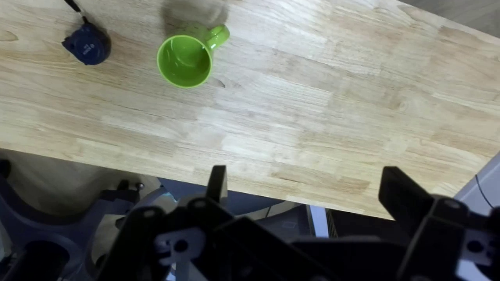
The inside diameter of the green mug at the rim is 81mm.
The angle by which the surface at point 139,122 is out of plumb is 90 deg.
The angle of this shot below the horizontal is 55 deg.
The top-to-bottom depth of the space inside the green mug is 85mm.
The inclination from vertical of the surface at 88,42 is 86 deg.
